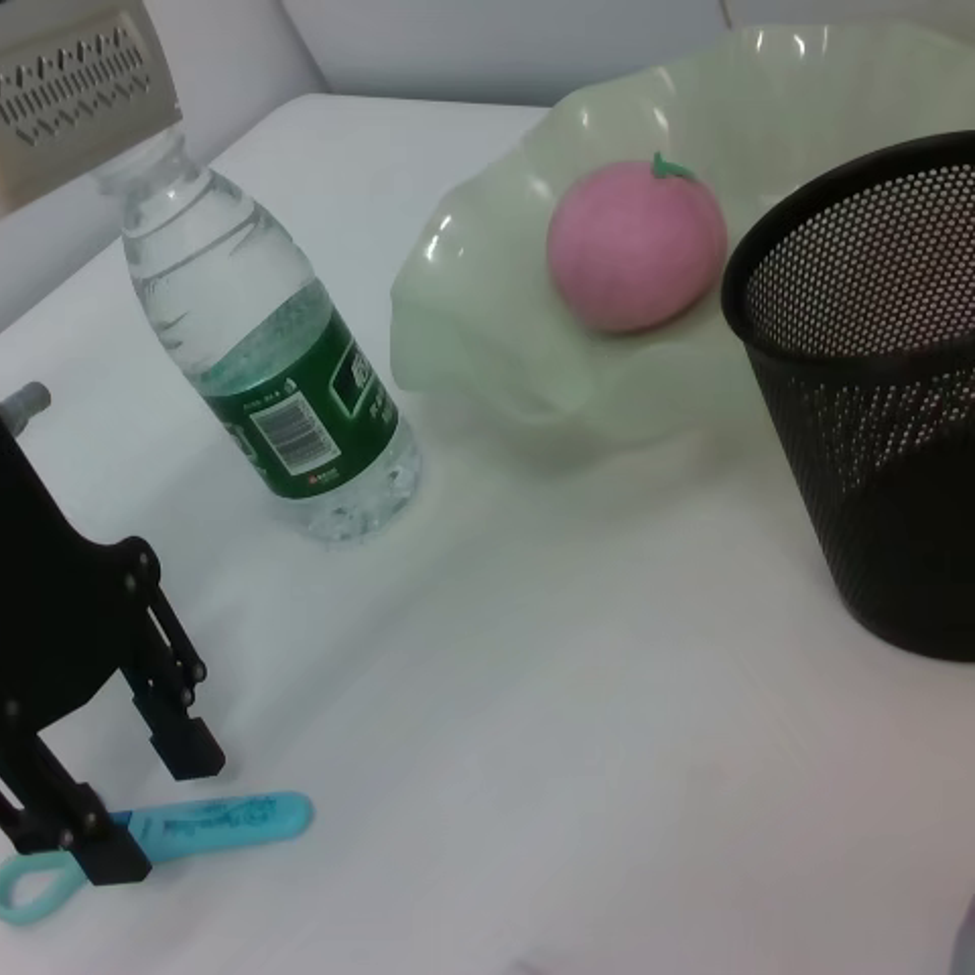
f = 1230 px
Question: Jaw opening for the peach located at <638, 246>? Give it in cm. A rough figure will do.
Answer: 6cm.

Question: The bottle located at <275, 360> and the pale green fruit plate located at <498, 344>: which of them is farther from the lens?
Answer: The pale green fruit plate.

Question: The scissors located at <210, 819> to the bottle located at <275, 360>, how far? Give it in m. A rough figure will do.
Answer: 0.15m.

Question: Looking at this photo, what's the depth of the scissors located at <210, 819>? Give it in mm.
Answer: 392mm.

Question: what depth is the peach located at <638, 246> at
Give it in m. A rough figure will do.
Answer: 0.44m.

